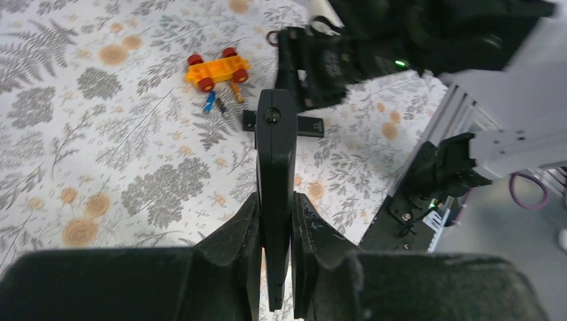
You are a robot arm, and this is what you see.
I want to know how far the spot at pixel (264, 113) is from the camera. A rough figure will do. around 9 cm
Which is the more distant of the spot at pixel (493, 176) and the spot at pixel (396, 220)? the spot at pixel (396, 220)
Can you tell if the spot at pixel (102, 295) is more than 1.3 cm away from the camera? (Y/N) Y
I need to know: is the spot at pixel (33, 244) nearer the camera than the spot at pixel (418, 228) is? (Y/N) Y
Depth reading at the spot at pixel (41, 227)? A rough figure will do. around 37 cm
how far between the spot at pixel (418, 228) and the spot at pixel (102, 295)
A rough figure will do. around 59 cm
